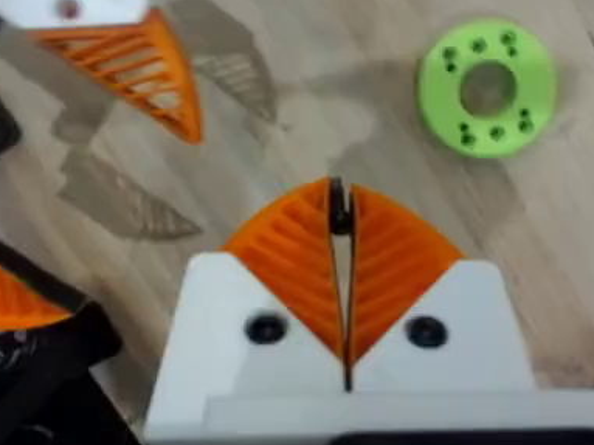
- How wide is the lime-green disc from the gripper's point of view? No need to be exact.
- To grasp the lime-green disc, the gripper must open about 0.09 m.
- What's the distance from my viewpoint to the lime-green disc? No need to be exact.
- The distance from the camera to the lime-green disc is 0.38 m.
